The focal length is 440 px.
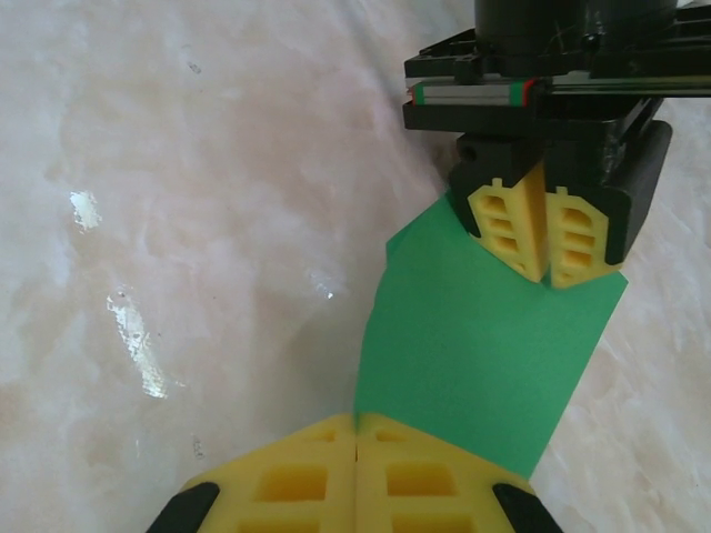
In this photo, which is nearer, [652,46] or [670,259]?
[652,46]

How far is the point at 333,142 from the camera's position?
0.596ft

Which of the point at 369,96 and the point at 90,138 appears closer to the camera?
the point at 90,138

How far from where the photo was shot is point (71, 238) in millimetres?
130

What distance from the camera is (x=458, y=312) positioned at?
166mm

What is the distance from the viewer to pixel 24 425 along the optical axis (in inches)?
4.38

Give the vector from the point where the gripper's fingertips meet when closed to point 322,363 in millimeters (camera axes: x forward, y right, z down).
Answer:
(57, -12, -4)

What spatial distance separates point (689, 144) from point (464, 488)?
0.357 metres

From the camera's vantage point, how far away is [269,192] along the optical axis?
0.162 metres

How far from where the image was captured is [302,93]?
183 mm

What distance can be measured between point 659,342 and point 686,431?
0.146 ft

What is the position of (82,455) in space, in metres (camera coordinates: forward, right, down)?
(0.114, -0.072, 0.049)

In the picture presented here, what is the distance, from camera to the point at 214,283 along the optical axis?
0.470ft

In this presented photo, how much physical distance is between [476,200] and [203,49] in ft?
0.397

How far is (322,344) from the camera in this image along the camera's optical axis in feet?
0.499

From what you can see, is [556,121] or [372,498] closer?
[372,498]

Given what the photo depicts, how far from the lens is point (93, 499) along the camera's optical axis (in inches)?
4.43

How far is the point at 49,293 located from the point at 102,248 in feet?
0.063

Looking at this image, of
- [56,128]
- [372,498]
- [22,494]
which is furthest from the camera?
[56,128]

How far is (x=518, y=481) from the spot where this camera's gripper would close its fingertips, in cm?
3.7

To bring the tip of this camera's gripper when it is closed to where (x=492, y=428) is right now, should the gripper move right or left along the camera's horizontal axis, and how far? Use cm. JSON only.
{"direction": "right", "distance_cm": 4.9}

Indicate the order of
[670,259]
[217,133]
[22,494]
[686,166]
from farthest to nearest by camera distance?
[686,166], [670,259], [217,133], [22,494]

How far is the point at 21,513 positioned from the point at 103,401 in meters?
0.030

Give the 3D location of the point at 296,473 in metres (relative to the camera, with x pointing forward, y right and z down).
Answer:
(0.071, -0.010, 0.033)

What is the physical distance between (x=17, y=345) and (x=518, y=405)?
0.162 m

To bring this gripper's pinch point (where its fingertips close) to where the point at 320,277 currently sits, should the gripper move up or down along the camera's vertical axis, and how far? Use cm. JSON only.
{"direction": "up", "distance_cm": 3.3}

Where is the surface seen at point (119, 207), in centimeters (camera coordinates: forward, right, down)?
(13.8, -7.5, -2.0)
